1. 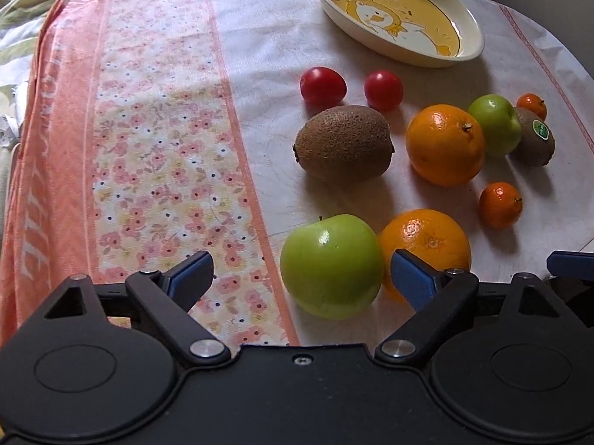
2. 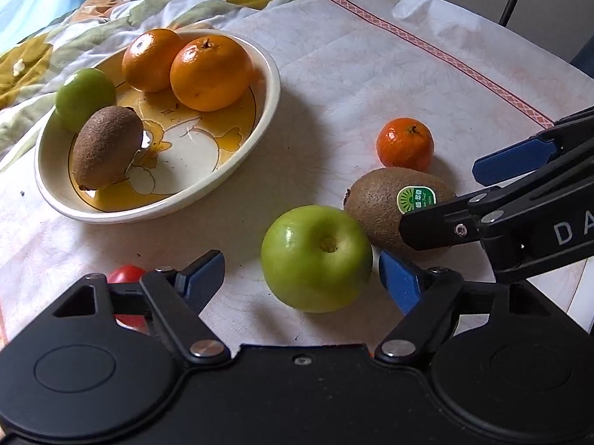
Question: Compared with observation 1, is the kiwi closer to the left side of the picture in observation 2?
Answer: Yes.

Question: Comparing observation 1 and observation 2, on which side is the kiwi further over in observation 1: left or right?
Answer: Right.

